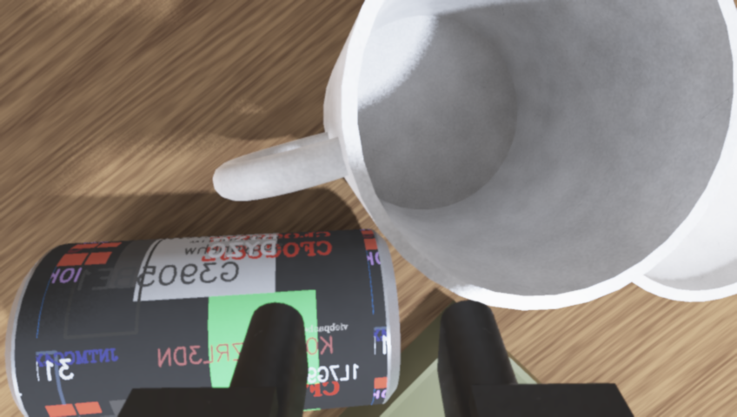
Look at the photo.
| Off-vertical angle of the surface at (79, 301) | 52 degrees |
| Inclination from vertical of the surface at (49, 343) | 72 degrees |
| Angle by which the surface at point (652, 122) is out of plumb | 0 degrees |
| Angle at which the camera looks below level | 78 degrees |
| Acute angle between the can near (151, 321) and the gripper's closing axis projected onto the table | 0 degrees |
